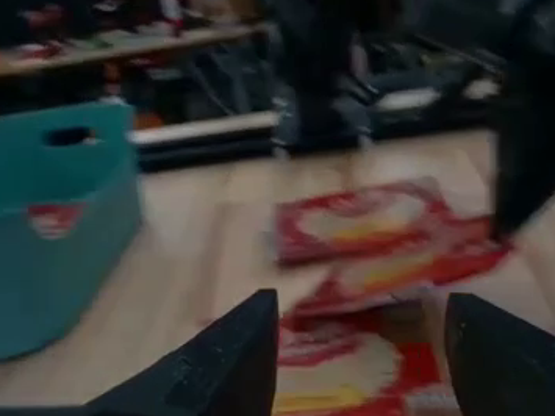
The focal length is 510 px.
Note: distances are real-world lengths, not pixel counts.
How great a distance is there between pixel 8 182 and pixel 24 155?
1.33 inches

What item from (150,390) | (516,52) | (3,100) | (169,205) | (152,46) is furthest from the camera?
(3,100)

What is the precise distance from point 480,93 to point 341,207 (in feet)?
1.06

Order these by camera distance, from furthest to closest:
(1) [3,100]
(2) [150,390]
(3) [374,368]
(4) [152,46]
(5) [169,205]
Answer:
(1) [3,100]
(4) [152,46]
(5) [169,205]
(3) [374,368]
(2) [150,390]

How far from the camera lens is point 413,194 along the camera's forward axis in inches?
18.54

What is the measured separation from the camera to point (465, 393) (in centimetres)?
8.9

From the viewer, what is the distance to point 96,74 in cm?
292.8

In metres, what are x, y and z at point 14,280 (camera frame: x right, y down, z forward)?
(-0.181, 0.051, 0.364)

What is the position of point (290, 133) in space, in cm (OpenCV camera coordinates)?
(1.7, -9.4, 65.1)

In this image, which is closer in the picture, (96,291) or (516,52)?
(516,52)

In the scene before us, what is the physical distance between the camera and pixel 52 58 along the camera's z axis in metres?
2.87

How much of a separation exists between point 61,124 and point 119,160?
0.275 feet

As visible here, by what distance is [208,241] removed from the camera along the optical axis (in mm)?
495

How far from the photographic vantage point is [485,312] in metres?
0.09

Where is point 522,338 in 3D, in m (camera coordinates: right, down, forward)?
(0.039, 0.021, 0.077)

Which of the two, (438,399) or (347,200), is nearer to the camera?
(438,399)

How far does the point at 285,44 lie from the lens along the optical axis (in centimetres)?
58.5

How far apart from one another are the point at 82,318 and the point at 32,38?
352.8 cm

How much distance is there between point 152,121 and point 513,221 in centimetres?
266.8

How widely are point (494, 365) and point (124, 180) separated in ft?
1.54

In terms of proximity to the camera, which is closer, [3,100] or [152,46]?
[152,46]

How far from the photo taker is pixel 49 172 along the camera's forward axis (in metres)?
0.60

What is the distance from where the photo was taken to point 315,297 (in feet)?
1.20
